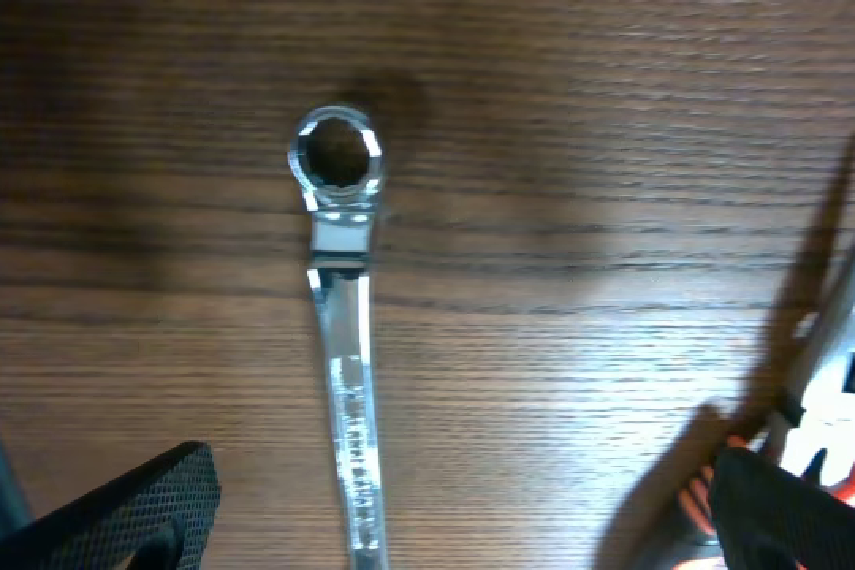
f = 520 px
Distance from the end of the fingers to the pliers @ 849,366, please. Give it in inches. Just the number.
3.7
